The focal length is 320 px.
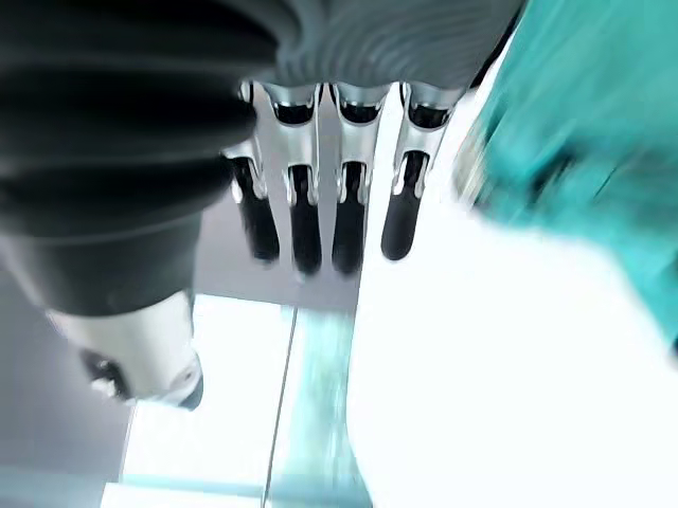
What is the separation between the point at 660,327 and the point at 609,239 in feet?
0.209

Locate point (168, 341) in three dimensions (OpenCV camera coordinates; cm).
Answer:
(-4.5, 2.1, 8.9)

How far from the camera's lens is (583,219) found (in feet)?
0.640

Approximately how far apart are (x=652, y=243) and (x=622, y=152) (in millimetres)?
51

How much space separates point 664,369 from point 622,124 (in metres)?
0.153

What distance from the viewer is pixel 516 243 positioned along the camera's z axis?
261 mm

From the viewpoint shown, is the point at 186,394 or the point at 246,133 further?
the point at 186,394

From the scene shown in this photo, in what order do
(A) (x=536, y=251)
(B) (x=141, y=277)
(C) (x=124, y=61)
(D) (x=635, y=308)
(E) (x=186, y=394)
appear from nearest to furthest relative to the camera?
(C) (x=124, y=61)
(B) (x=141, y=277)
(E) (x=186, y=394)
(D) (x=635, y=308)
(A) (x=536, y=251)

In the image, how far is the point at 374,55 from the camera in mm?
66

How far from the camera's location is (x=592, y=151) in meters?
0.179

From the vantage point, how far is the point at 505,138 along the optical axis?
21.4 centimetres

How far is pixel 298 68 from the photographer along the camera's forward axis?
6.7cm

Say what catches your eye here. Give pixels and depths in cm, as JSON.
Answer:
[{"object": "green cloth", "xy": [593, 139], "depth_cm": 17.7}]

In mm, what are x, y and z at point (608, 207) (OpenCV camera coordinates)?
(159, -33, 181)

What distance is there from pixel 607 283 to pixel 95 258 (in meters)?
0.274

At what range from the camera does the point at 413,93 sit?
0.094 meters

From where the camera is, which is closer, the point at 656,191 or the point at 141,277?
the point at 141,277

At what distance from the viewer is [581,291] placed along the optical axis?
0.228 meters
